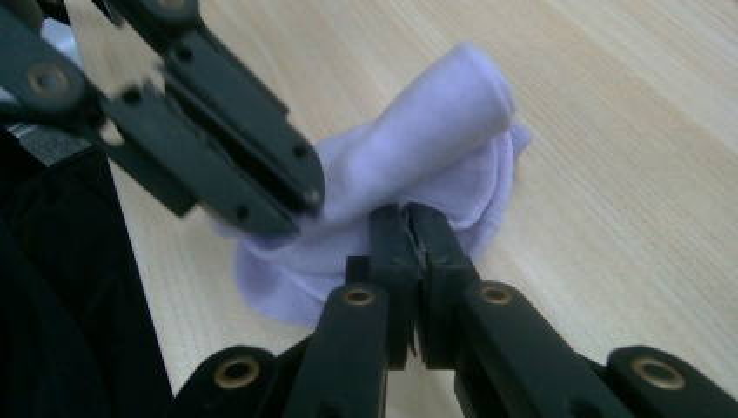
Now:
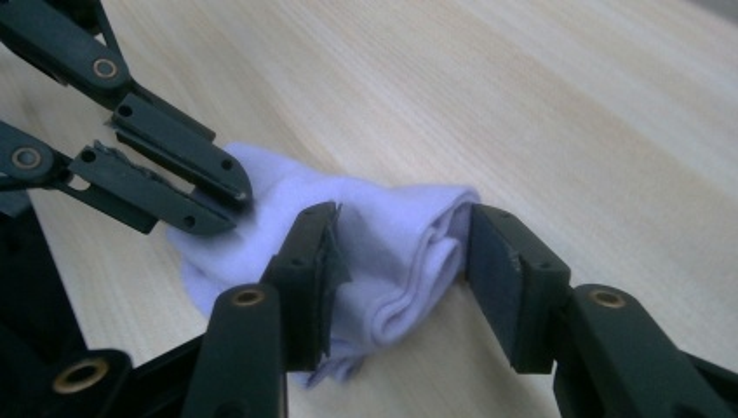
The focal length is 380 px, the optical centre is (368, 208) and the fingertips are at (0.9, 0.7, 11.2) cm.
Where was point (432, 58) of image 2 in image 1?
[537, 67]
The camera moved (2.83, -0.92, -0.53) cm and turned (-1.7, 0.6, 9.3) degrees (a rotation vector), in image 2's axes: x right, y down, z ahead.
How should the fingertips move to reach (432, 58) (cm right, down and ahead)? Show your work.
In image 1: (537, 67)
Lens distortion: small
With the camera's turn undone = (537, 67) rotated by (1.7, -0.6, -9.3) degrees = (508, 29)
Disparity in x = 508 − 432 = 76 px
Pixels from centre = 508 − 368 = 140 px
Depth = (focal length × move right − pixels from centre × move ahead) ÷ disparity = (380 × 2.83 − 140 × (-0.53)) ÷ 76 = (1075.4 − (-74.2)) ÷ 76 = 1149.6 ÷ 76 = 15.1 cm
Right of the camera = (x − centre x) × depth ÷ focal length = (432 − 368) × 15.1 ÷ 380 = 2.5 cm
Down from the camera = (y − centre y) × depth ÷ focal length = (58 − 208) × 15.1 ÷ 380 = -6.0 cm
Offset = (right, down, depth) − fingertips = (2.5, -6.0, 15.1) − (0.9, 0.7, 11.2) = (1.6, -6.7, 3.9) cm
Between the fingers? no
